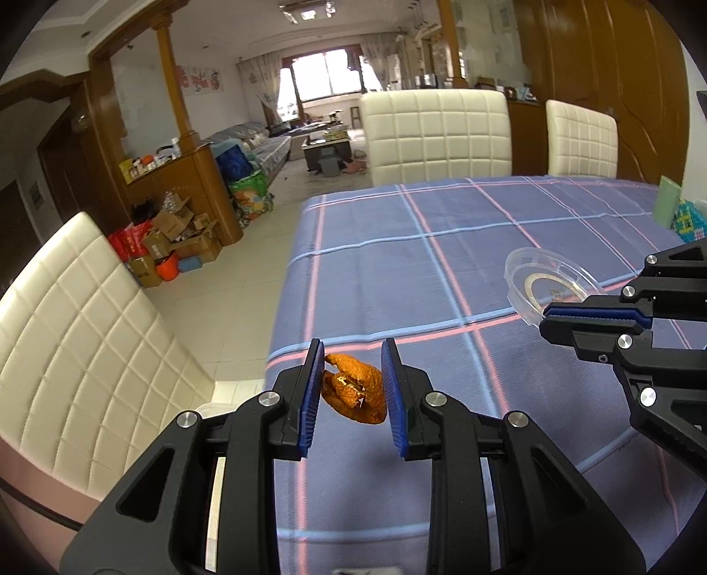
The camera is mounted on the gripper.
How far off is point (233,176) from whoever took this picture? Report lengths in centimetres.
I'd estimate 229.7 centimetres.
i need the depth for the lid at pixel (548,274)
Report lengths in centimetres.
I'd estimate 16.0 centimetres.
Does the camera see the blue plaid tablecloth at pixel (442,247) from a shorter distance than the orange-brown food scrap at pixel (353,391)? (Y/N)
N
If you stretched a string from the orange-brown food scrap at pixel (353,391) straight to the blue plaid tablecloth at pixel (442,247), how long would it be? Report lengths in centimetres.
27.7 centimetres or so.
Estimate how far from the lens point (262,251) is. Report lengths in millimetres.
1971 millimetres from the camera.
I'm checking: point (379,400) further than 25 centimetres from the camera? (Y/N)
N
